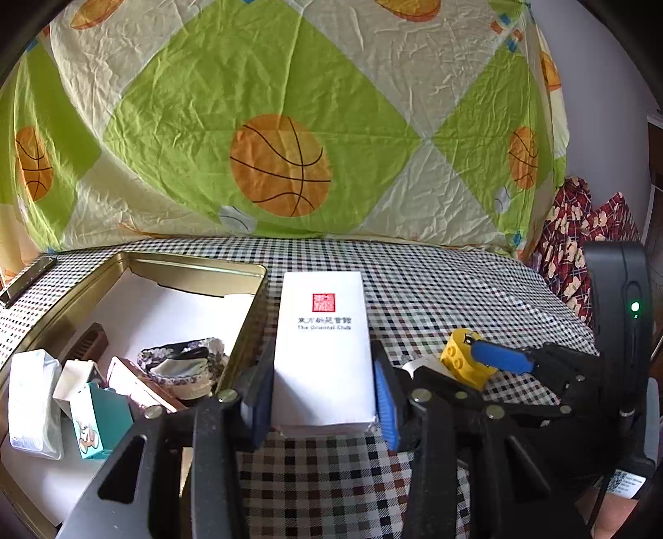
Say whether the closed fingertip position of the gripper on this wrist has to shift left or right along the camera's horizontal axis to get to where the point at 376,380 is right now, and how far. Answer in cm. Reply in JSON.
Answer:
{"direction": "right", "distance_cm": 2.1}

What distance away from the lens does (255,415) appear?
0.070 meters

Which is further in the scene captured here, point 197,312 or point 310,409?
point 197,312

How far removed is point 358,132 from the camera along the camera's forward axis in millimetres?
332

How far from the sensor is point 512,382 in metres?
0.193

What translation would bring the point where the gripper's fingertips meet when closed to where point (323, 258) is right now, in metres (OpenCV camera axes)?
(-0.001, -0.072, 0.250)

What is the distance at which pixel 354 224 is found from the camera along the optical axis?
1.369 feet

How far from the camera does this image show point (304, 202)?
375mm

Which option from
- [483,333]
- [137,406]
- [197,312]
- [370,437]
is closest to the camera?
[137,406]

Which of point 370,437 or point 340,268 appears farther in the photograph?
point 340,268

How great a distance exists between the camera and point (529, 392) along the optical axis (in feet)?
0.588

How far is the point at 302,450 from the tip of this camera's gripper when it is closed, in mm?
74

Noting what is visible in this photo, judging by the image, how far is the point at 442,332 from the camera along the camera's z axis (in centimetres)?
25.8

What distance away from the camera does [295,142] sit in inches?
12.74

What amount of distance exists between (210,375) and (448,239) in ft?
1.606

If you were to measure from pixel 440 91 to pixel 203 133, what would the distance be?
0.393 metres

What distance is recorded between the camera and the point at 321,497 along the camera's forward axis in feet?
0.359

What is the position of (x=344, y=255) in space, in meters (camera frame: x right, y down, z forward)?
(0.033, -0.044, 0.398)

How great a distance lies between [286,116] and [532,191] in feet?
1.914

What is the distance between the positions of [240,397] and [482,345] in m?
0.179

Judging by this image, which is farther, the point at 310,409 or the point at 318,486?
the point at 318,486

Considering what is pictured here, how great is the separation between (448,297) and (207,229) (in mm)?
394

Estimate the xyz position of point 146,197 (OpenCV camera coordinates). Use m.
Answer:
(-0.289, -0.141, 0.322)

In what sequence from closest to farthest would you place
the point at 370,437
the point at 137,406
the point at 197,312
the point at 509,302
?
the point at 137,406 < the point at 370,437 < the point at 197,312 < the point at 509,302

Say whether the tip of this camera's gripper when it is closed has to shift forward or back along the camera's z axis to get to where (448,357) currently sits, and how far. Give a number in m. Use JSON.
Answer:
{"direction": "forward", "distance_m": 0.072}

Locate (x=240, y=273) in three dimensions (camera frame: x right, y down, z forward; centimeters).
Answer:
(-8.1, -1.0, 23.9)

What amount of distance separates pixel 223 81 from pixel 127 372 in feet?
1.179
